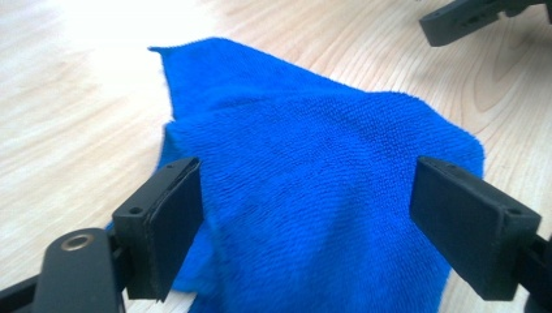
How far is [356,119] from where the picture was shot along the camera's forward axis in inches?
5.43

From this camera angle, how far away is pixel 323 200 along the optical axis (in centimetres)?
12.8

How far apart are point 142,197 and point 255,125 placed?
91 millimetres

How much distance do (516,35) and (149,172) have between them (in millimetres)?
316

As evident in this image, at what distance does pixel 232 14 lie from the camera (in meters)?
0.267

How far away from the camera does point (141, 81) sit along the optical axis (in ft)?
0.691

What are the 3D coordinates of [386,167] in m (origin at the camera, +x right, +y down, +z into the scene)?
(0.050, 0.005, 0.128)

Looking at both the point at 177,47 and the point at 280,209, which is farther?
the point at 177,47

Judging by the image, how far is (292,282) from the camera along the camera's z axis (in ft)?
0.381

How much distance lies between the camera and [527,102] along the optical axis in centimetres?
19.7

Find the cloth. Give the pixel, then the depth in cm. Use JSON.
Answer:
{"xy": [313, 189], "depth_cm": 12.6}

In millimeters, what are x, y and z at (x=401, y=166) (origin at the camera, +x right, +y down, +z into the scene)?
(56, 4, 127)

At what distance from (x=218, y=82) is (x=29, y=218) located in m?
0.134

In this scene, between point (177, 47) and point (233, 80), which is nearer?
point (233, 80)

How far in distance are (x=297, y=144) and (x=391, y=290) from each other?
3.03 inches

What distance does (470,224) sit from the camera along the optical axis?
70 mm

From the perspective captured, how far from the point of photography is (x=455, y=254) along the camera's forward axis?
75 millimetres

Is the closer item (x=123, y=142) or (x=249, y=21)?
(x=123, y=142)
